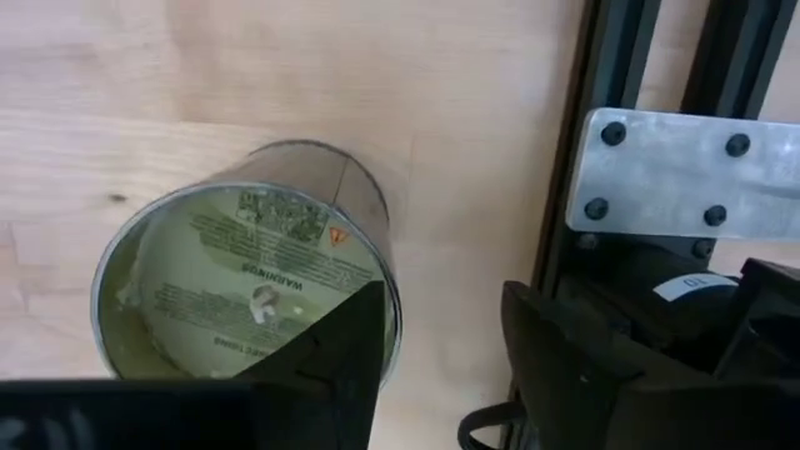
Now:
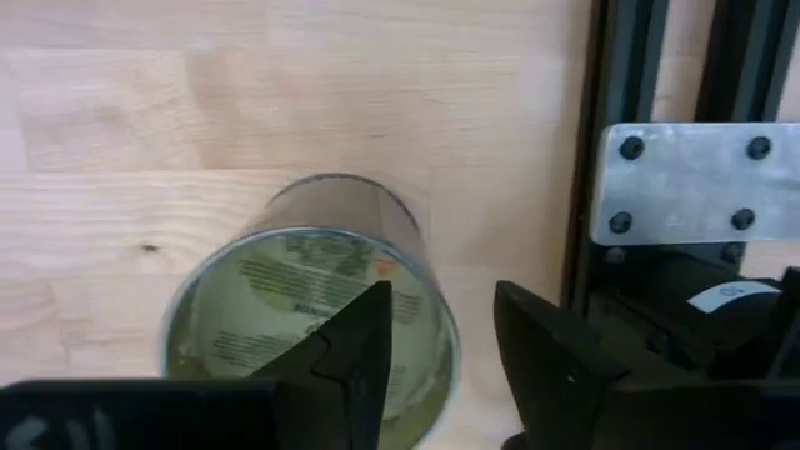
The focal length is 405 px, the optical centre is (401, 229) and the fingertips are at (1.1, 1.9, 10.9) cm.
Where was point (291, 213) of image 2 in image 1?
[250, 170]
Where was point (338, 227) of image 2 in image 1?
[294, 189]
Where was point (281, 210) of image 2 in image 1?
[241, 167]
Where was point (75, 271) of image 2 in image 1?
[39, 216]
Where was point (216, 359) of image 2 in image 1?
[157, 311]
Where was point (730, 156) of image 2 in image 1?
[709, 151]
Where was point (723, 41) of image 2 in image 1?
[713, 37]
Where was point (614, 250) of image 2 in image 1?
[587, 236]
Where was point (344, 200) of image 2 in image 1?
[310, 166]
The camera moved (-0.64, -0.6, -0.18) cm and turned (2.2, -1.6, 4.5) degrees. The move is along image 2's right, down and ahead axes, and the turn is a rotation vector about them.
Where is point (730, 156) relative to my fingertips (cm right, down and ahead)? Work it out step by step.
Same point in image 1: (709, 151)
Lens distortion: small, but the shift is too small to rely on once the turn is undone
Estimated depth ≈ 17.0 cm
Right of the camera ≈ 14.0 cm
Down from the camera ≈ -3.1 cm
Offset = (right, down, depth) − fingertips = (14.0, -3.1, 17.0) − (1.1, 1.9, 10.9) = (12.9, -5.0, 6.1) cm
Between the fingers? no
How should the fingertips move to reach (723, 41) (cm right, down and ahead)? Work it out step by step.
Same point in image 1: (713, 37)
Lens distortion: small, but the shift is too small to rely on once the turn is undone
Estimated depth ≈ 16.9 cm
Right of the camera ≈ 13.6 cm
Down from the camera ≈ -7.9 cm
Offset = (right, down, depth) − fingertips = (13.6, -7.9, 16.9) − (1.1, 1.9, 10.9) = (12.5, -9.8, 6.0) cm
Between the fingers? no
